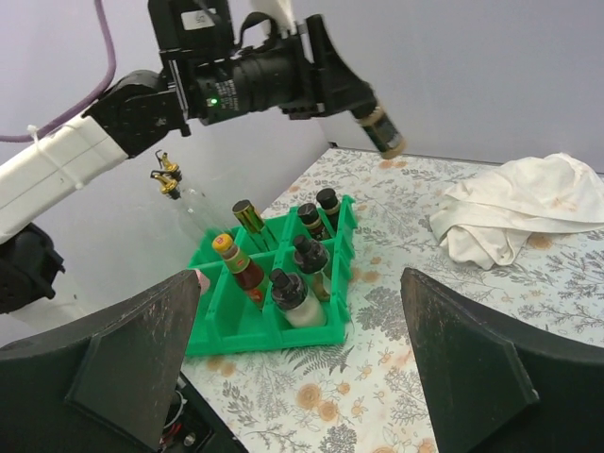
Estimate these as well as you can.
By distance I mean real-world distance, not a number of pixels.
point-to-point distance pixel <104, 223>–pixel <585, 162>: 0.959 meters
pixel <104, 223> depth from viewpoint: 0.791 meters
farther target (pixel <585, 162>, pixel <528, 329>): Pixel <585, 162>
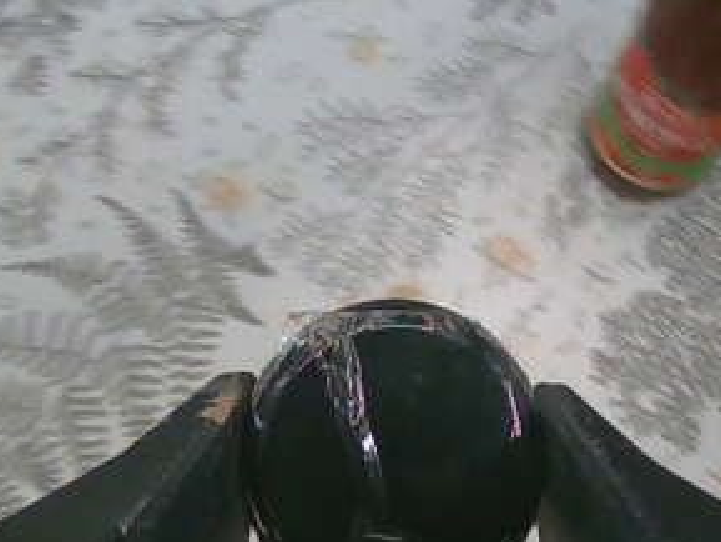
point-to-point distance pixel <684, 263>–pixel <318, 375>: 0.269 meters
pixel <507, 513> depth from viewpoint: 0.126 meters
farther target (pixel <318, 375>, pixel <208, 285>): Pixel <208, 285>
